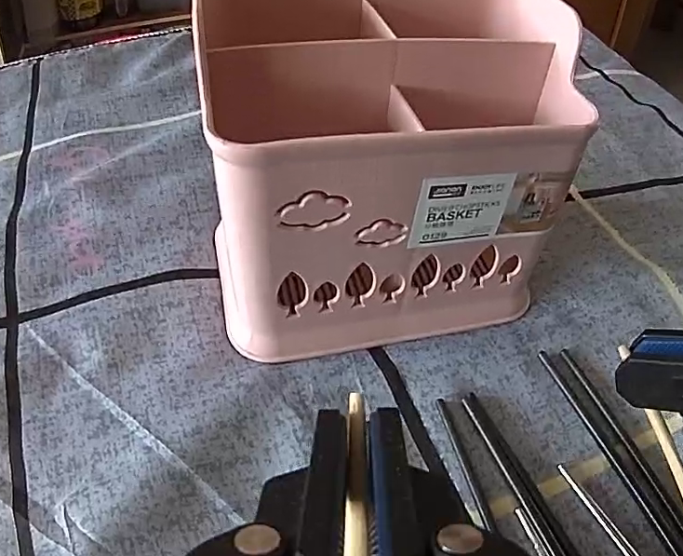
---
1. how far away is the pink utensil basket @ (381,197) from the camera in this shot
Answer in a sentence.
It's about 197mm away.
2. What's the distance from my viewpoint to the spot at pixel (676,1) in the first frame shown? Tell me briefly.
2630mm, roughly.
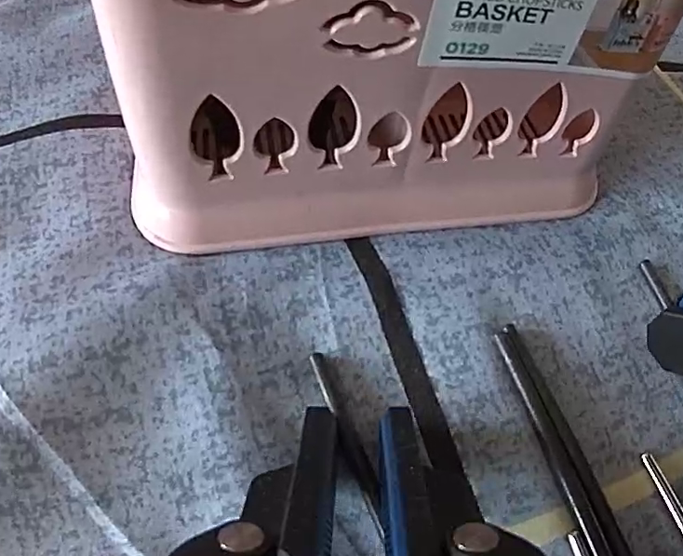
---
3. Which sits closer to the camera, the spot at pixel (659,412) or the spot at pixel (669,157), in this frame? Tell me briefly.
Closer: the spot at pixel (659,412)
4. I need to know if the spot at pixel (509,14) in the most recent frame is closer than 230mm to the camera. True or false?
true
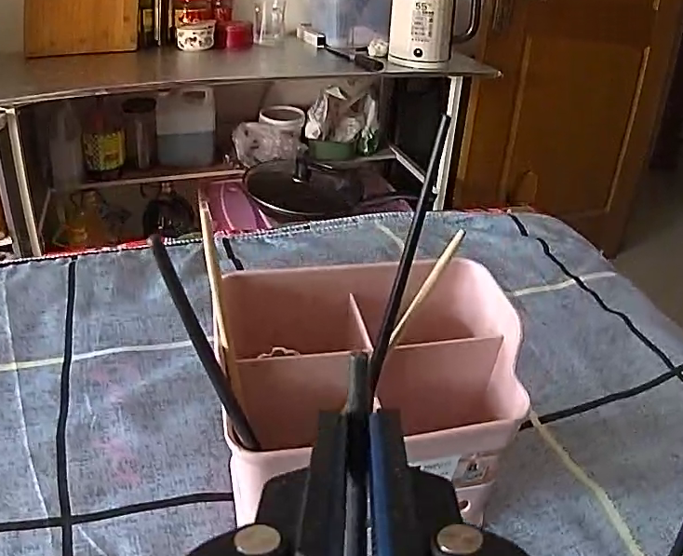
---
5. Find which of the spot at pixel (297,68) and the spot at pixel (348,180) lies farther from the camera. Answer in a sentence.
The spot at pixel (348,180) is the more distant one.
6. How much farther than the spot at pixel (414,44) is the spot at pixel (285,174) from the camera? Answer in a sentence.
That's about 215mm.
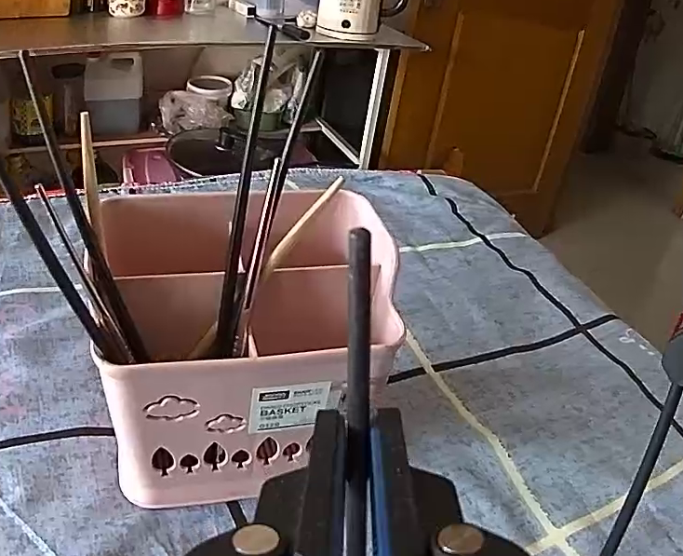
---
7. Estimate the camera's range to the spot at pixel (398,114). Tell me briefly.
Somewhere near 1530mm.
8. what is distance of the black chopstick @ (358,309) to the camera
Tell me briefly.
Approximately 117mm.
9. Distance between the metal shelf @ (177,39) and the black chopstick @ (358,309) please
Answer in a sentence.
It's about 1144mm.
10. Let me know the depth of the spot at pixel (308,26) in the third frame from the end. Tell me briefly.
Roughly 105mm.
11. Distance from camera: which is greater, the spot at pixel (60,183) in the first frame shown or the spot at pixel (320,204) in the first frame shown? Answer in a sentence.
The spot at pixel (60,183) in the first frame shown is the farther one.
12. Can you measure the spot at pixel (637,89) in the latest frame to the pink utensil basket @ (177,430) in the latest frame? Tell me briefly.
Estimated: 3723mm.
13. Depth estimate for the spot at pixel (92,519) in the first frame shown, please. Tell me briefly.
Maybe 185mm.
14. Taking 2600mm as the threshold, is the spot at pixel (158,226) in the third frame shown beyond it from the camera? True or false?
false
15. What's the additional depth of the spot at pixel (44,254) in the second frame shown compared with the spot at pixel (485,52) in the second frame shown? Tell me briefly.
By about 27mm.
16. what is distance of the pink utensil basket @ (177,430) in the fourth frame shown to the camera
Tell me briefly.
Somewhere near 262mm.
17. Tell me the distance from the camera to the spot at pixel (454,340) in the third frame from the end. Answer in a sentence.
It's 141mm away.
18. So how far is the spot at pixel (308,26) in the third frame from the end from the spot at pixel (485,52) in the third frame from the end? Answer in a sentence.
My estimate is 40mm.
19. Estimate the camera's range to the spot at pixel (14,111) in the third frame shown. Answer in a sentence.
Its depth is about 970mm.
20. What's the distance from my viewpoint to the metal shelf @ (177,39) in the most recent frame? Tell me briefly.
Somewhere near 1085mm.
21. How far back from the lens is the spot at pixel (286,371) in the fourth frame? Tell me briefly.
Close to 256mm.
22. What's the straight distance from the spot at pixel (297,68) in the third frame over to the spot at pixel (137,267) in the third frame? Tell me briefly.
Close to 806mm.
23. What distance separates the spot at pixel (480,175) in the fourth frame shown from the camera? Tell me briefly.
Looks like 1804mm.
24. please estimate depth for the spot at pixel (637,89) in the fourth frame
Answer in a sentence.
The camera is 3161mm from the spot at pixel (637,89) in the fourth frame.
